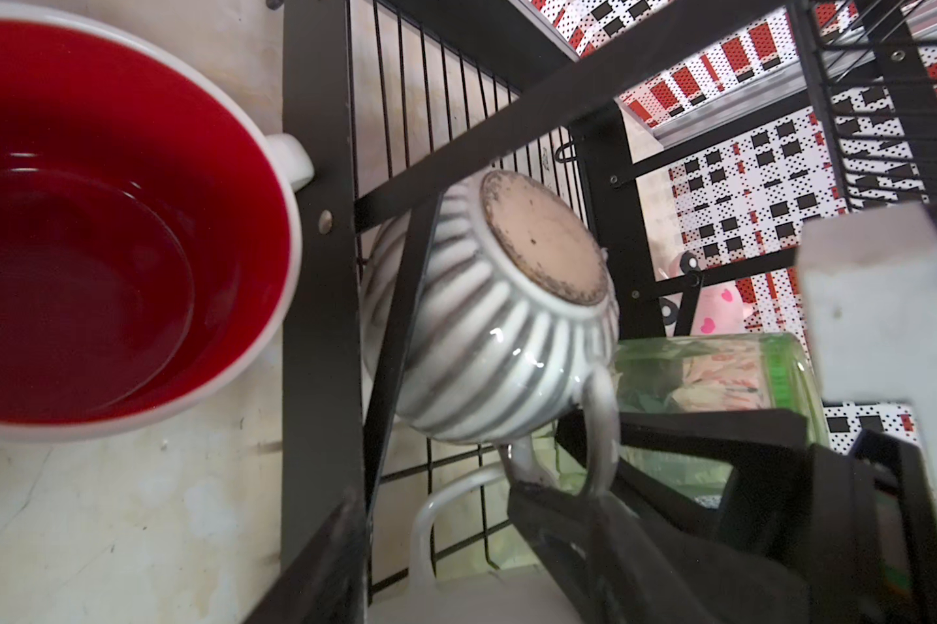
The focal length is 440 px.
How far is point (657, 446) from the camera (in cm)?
15.0
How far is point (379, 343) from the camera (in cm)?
15.1
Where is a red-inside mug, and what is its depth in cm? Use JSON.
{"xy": [32, 225], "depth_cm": 13.4}
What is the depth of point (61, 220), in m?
0.139
